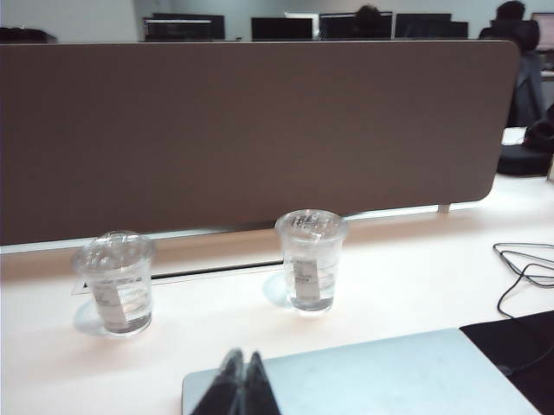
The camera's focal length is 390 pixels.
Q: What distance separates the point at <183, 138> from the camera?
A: around 669 mm
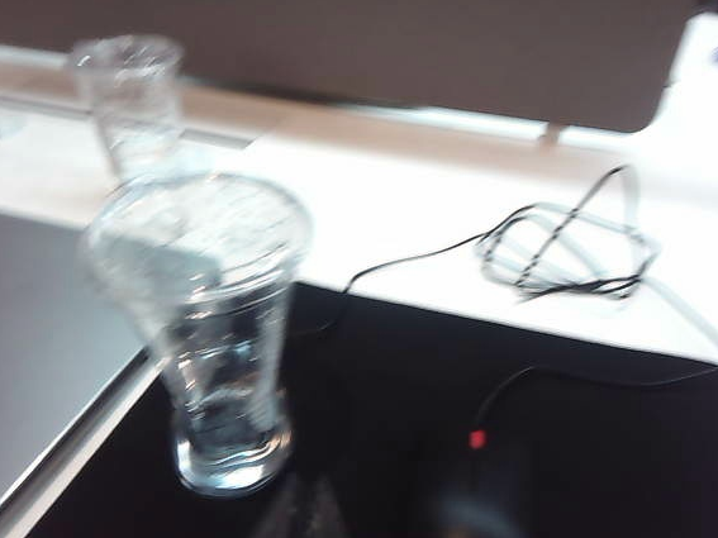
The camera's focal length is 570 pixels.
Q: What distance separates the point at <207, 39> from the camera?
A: around 741 mm
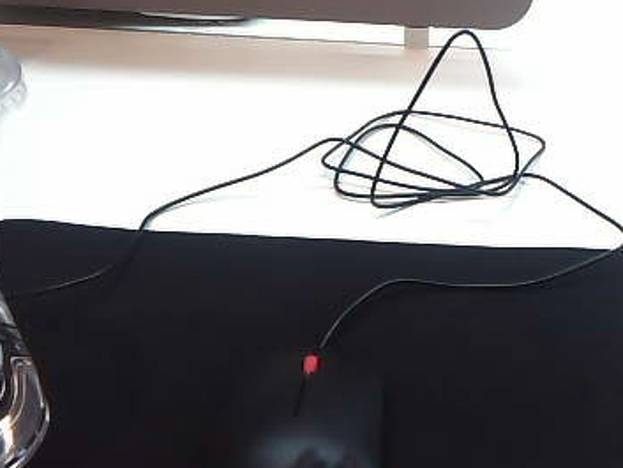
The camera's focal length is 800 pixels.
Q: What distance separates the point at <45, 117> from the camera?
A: around 598 mm
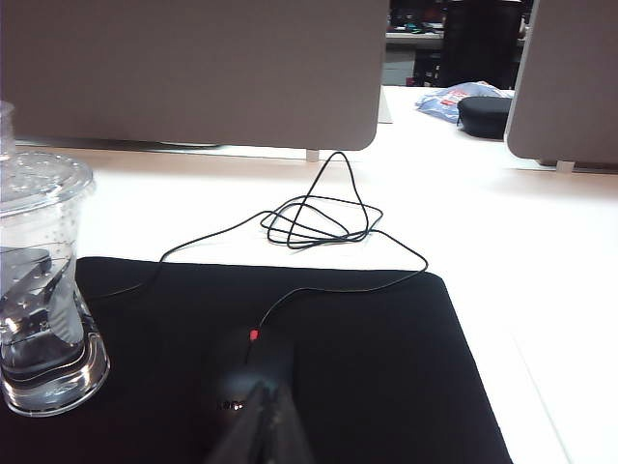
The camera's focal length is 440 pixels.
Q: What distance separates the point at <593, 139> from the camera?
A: around 681 mm
